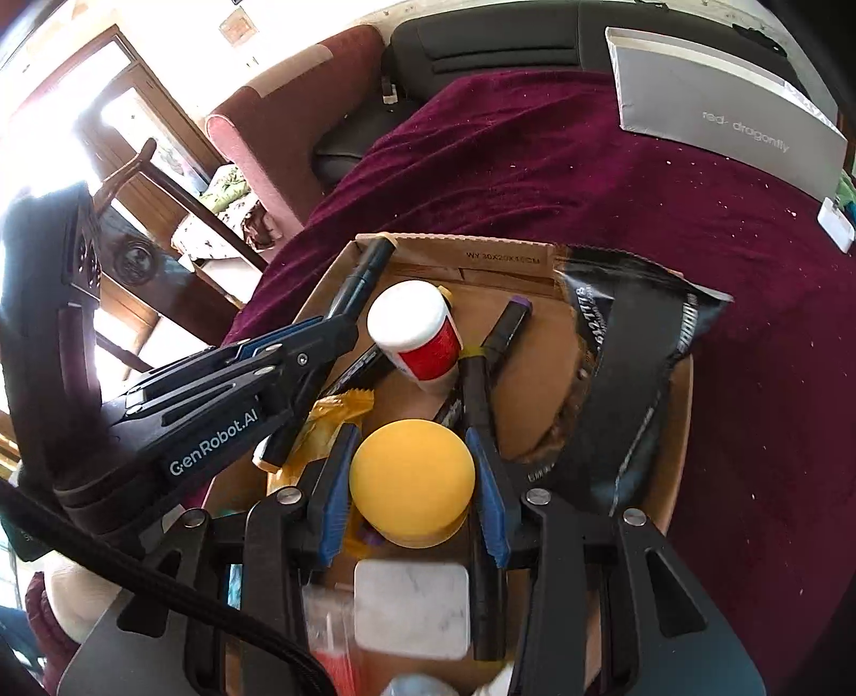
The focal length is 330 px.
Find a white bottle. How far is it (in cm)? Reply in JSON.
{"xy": [412, 322], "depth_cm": 12.7}
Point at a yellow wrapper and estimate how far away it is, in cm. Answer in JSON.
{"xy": [343, 407], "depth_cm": 15.2}
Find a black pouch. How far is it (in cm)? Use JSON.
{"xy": [637, 348], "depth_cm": 8.9}
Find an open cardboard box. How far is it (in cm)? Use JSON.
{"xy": [482, 252], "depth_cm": 16.4}
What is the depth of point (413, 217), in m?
0.245
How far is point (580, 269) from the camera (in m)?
0.110
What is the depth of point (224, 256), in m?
1.702
